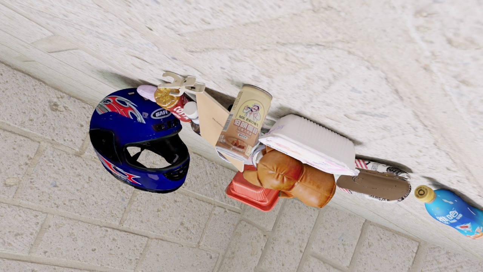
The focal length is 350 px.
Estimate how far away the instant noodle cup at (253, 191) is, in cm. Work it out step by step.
Edges: (233, 176), (275, 204)
True size ~ 16.4 cm
Size in pixels = sqrt((275 - 233)**2 + (204 - 176)**2) = 50 px
Depth = focal length * true size / size in pixels = 350 * 16.4 / 50 = 114.8 cm
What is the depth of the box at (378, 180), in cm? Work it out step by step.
Edges: (339, 176), (409, 193)
True size ~ 15.0 cm
Size in pixels = sqrt((409 - 339)**2 + (193 - 176)**2) = 72 px
Depth = focal length * true size / size in pixels = 350 * 15.0 / 72 = 72.9 cm
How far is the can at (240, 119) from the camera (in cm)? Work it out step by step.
Edges: (260, 88), (231, 157)
True size ~ 12.4 cm
Size in pixels = sqrt((260 - 231)**2 + (157 - 88)**2) = 75 px
Depth = focal length * true size / size in pixels = 350 * 12.4 / 75 = 57.9 cm
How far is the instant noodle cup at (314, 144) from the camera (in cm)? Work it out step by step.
Edges: (269, 129), (358, 172)
True size ~ 18.7 cm
Size in pixels = sqrt((358 - 269)**2 + (172 - 129)**2) = 99 px
Depth = focal length * true size / size in pixels = 350 * 18.7 / 99 = 66.1 cm
